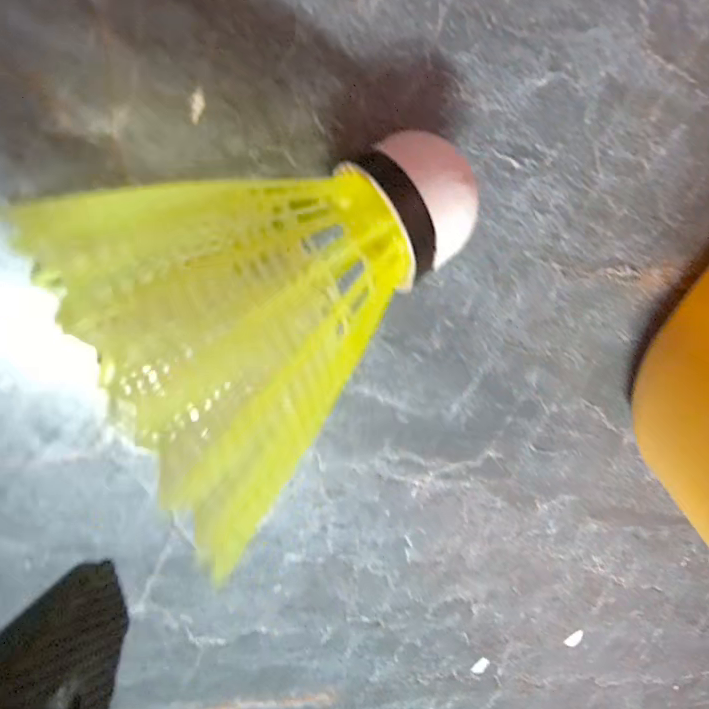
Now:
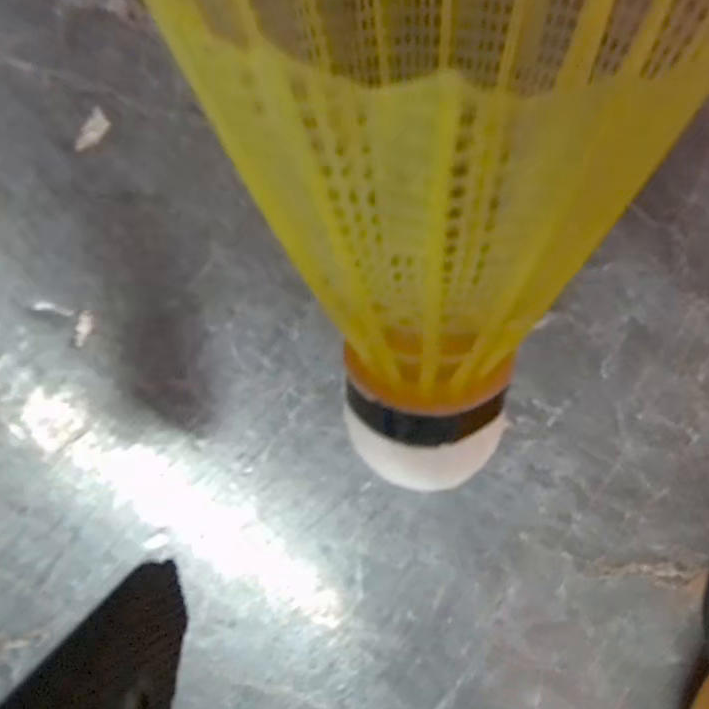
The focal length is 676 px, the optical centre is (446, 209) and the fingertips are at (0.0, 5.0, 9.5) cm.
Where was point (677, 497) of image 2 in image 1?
[633, 214]
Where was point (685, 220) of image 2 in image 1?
out of view
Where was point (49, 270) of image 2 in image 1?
[167, 56]
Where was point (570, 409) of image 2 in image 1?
[562, 150]
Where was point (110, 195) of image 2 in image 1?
out of view
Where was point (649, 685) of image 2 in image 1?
[609, 358]
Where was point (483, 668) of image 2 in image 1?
[498, 358]
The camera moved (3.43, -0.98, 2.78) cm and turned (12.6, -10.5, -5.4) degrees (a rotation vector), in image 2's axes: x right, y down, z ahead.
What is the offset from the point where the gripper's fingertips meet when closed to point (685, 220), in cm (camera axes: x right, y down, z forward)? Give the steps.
Same point in image 1: out of view, so can't triangulate
Depth ~ 12.6 cm
Right of the camera = (x - centre x) * depth / focal length = (685 - 446) * 12.6 / 676 = 4.5 cm
Down from the camera = (y - centre y) * depth / focal length = (220 - 209) * 12.6 / 676 = 0.2 cm
From the fingertips = (right, down, depth) - fingertips = (4.5, 0.2, 12.6) - (0.0, 5.0, 9.5) = (4.5, -4.8, 3.1) cm
Is that point where the fingertips would close? no
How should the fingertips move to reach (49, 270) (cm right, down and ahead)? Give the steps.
Same point in image 1: (167, 56)
Lens distortion: small
Without the rotation = (167, 56) rotated by (-12.6, 10.5, 5.4) degrees = (316, 194)
Disparity in x = 316 - 49 = 267 px
Pixels from centre = 316 - 446 = -130 px
Depth = (focal length * move right - pixels from centre * move ahead) / disparity = (676 * 3.43 - (-130) * 2.78) / 267 = (2318.68 - (-361.4)) / 267 = 2680.08 / 267 = 10.0 cm
Right of the camera = (x - centre x) * depth / focal length = (49 - 446) * 10.0 / 676 = -5.9 cm
Down from the camera = (y - centre y) * depth / focal length = (270 - 209) * 10.0 / 676 = 0.9 cm
From the fingertips = (right, down, depth) - fingertips = (-5.9, 0.9, 10.0) - (0.0, 5.0, 9.5) = (-5.9, -4.1, 0.5) cm
Is that point where the fingertips would close? no
